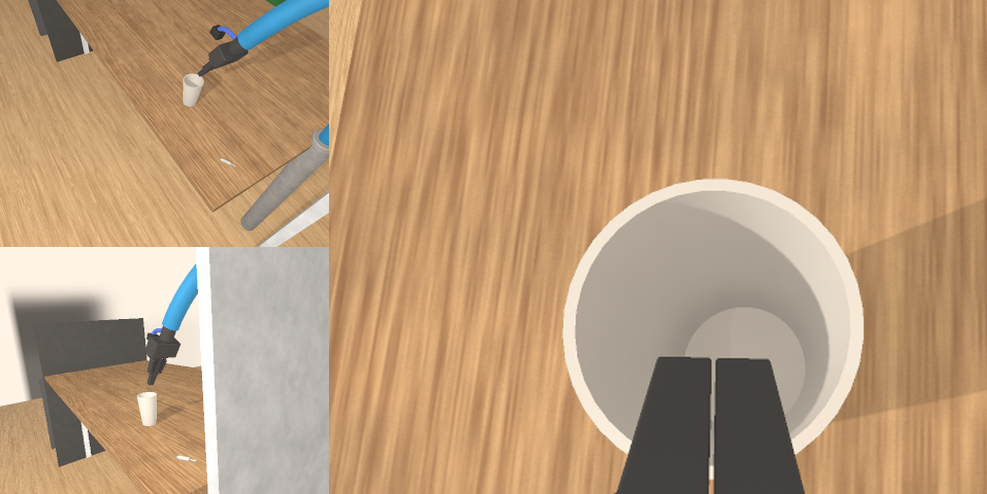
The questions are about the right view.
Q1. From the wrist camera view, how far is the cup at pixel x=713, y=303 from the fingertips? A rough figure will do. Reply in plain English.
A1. Distance from the fingertips to the cup at pixel x=713, y=303: 140 mm.

